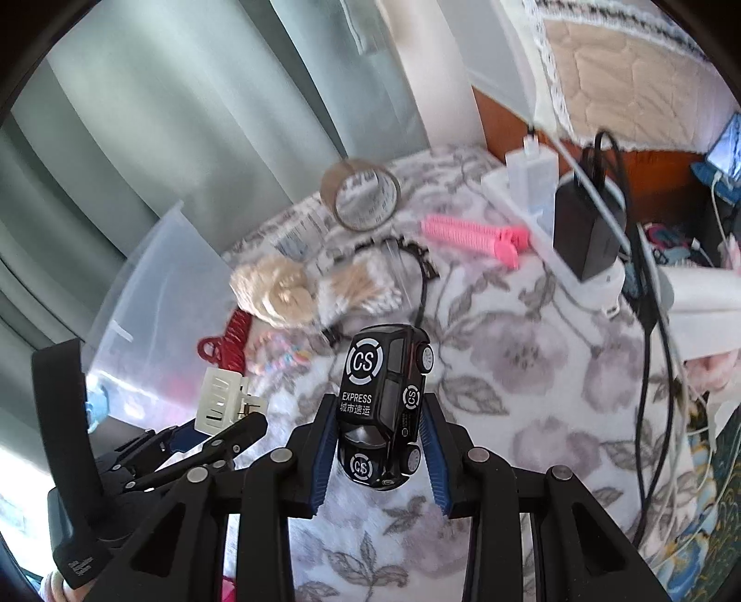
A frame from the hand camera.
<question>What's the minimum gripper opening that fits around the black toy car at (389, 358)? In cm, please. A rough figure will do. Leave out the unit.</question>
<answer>3</answer>
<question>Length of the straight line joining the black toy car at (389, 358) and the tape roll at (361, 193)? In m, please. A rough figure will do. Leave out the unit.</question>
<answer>0.37</answer>
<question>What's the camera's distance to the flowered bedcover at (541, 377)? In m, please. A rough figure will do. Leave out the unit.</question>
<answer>0.17</answer>
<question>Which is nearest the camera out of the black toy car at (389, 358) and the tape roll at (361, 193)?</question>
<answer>black toy car</answer>
